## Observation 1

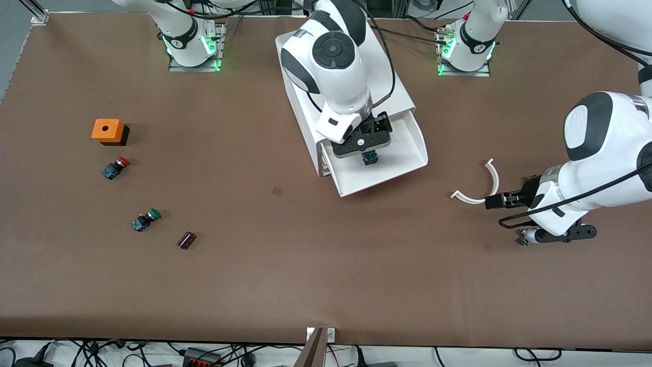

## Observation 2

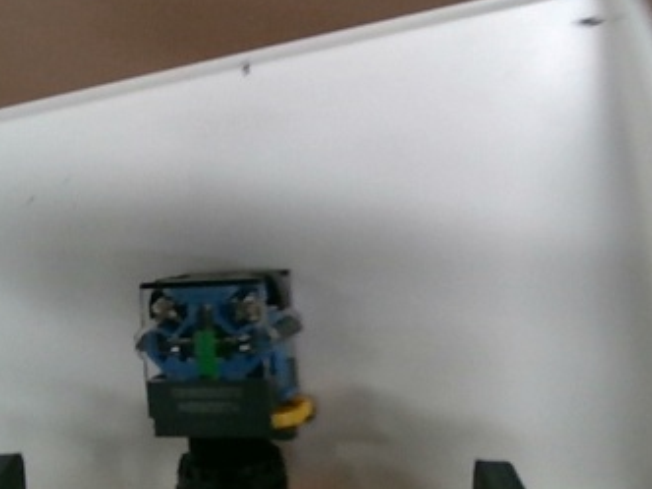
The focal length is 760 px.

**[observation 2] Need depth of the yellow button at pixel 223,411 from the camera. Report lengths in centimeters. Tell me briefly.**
Close to 19.4 centimetres.

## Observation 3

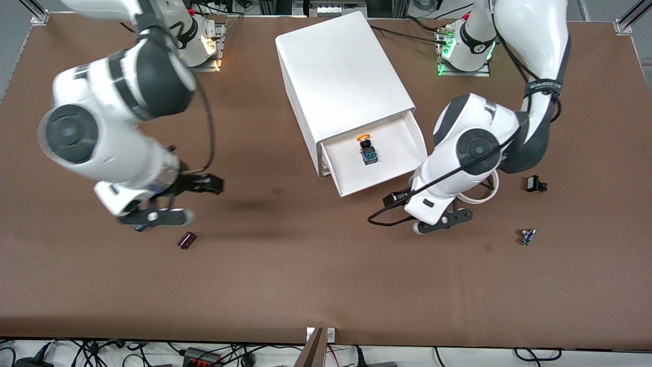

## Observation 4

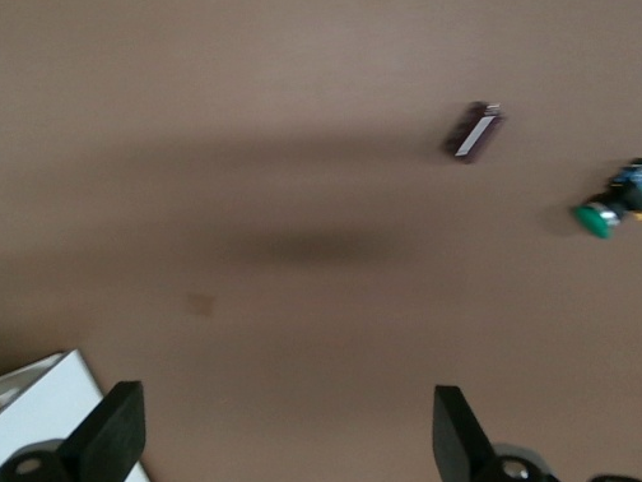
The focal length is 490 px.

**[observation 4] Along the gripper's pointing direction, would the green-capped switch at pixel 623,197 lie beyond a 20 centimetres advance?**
yes

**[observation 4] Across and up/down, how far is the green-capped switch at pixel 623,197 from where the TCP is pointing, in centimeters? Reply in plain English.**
28.4 centimetres to the right and 4.3 centimetres up in the gripper frame.

